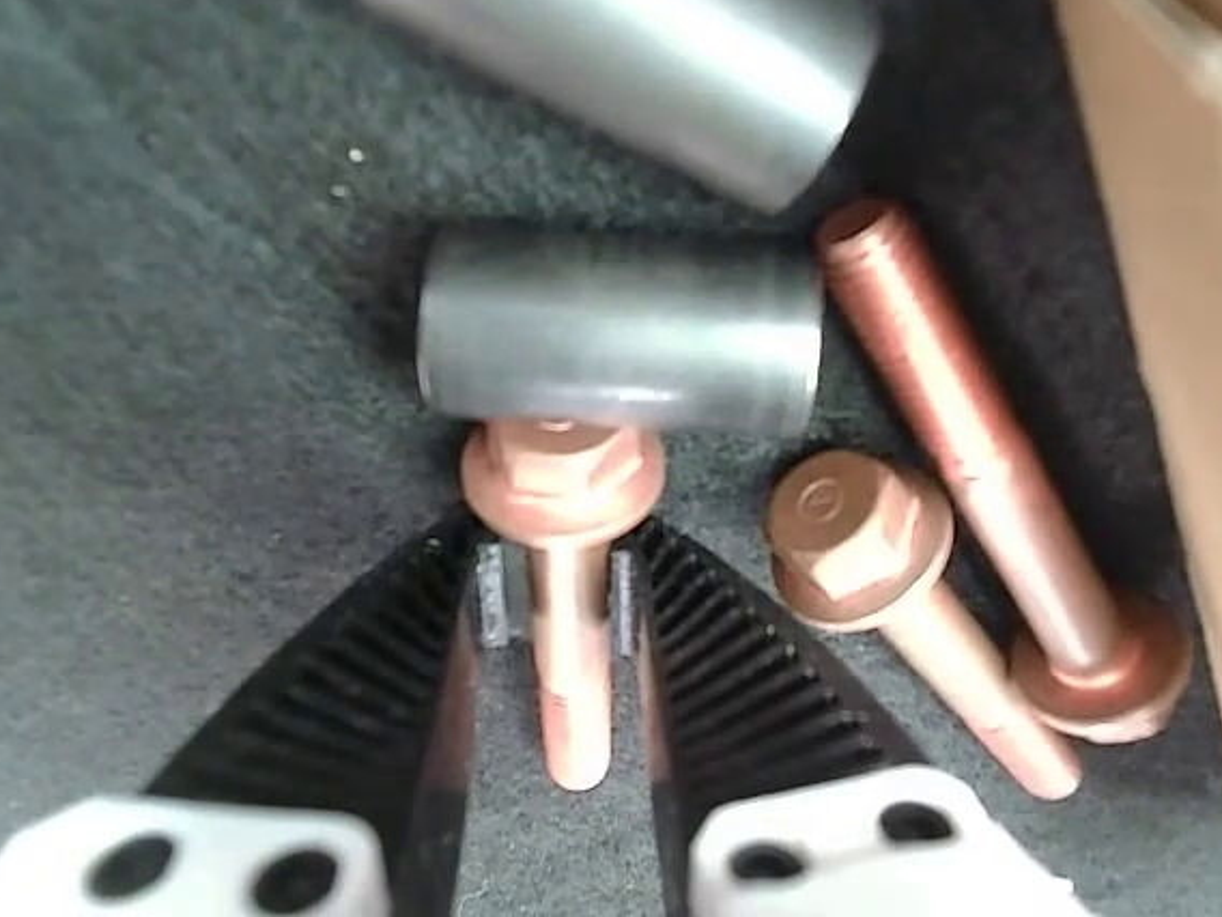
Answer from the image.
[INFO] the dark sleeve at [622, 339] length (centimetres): 3.9
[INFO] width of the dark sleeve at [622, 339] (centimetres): 1.9
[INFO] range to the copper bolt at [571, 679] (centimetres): 12.8
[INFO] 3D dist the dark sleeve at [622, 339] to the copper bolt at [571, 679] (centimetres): 5.5
